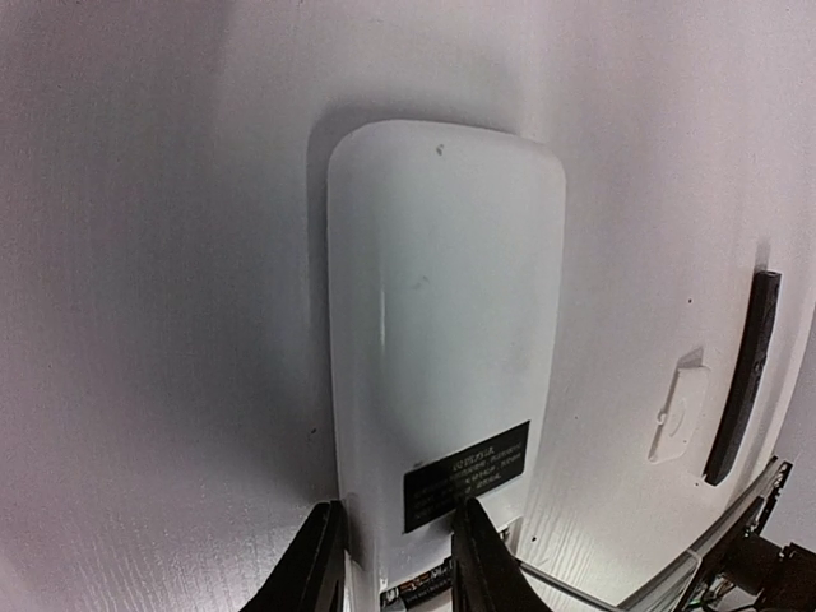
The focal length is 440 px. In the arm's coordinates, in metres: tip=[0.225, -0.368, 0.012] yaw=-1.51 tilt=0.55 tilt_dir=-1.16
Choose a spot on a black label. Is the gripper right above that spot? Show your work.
Black label: at (474, 471)
Spot straight below the gripper: (395, 522)
Gap right in the image ≈ 0.017 m
Gap up in the image ≈ 0.014 m
Image right, in the arm's axes = (cos(yaw), sin(yaw)) = (cos(-1.51), sin(-1.51)) = (0.061, -0.998)
Image up, in the arm's axes = (-sin(yaw), cos(yaw)) = (0.998, 0.061)
Move = gap right × image right + gap up × image up = 0.017 × (0.061, -0.998) + 0.014 × (0.998, 0.061) = (0.015, -0.016) m
Goal = tip + move = (0.225, -0.368) + (0.015, -0.016) = (0.240, -0.384) m
Length of the move = √(0.015² + (-0.016)²) = 0.022 m
Lined up (within 0.02 m)? 0.022 ≥ 0.02, so no
